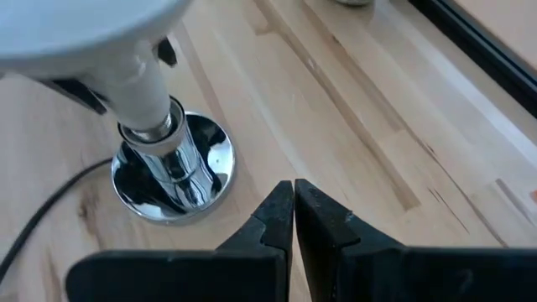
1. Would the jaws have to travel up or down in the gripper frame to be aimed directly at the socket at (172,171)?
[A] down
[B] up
A
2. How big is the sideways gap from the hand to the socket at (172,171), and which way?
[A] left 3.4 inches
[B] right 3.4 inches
A
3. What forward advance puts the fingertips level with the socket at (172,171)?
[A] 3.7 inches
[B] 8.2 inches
A
